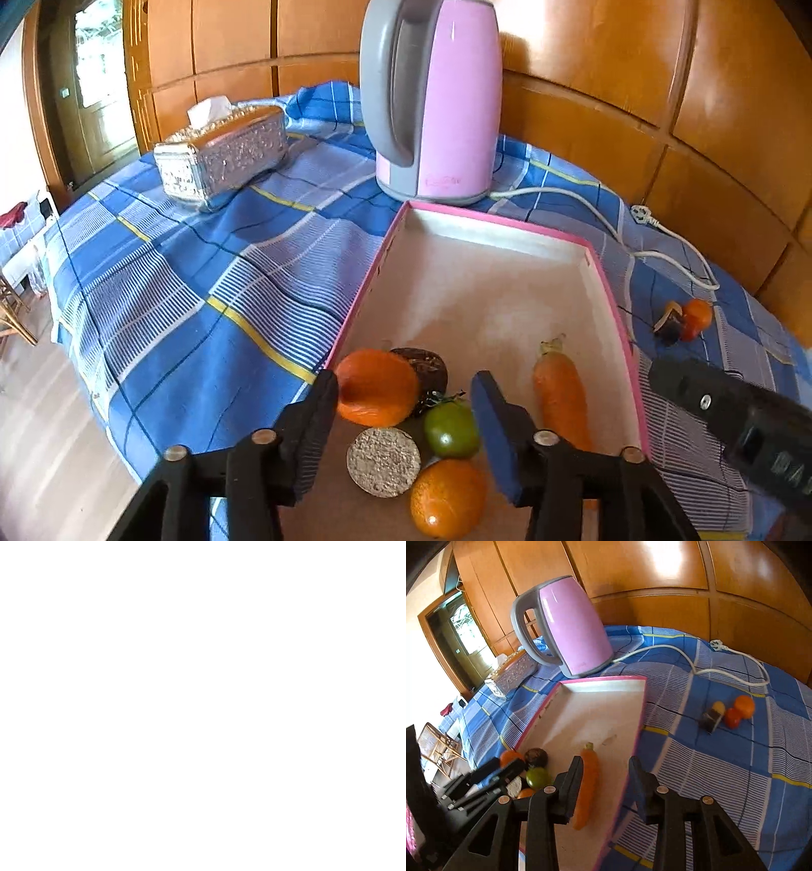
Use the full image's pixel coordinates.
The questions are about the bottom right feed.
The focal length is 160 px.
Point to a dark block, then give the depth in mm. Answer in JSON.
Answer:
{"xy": [711, 721], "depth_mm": 174}

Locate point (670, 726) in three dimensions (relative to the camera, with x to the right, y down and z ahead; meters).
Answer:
(0.093, 0.013, 0.211)

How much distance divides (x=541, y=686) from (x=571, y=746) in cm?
24.7

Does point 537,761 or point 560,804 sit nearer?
point 560,804

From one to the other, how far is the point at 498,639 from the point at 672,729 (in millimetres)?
1285

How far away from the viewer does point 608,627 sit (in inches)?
17.16

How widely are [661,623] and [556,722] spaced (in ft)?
1.246

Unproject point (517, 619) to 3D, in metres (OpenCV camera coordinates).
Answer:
(-0.165, -0.185, 0.214)

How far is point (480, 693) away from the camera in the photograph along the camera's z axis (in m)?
0.640

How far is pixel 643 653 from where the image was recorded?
34.9cm

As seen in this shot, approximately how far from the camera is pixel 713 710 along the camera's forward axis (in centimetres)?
17.8

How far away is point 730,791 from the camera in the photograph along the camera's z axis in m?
0.128

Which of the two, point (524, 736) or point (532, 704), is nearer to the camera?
point (524, 736)

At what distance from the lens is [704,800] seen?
6.2cm

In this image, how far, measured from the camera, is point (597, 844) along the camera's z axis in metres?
0.130

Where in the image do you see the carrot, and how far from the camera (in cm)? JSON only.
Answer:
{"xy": [588, 769], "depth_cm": 17.3}

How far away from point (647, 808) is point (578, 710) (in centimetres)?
23.3

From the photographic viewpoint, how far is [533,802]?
64 millimetres

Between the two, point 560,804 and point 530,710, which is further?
point 530,710
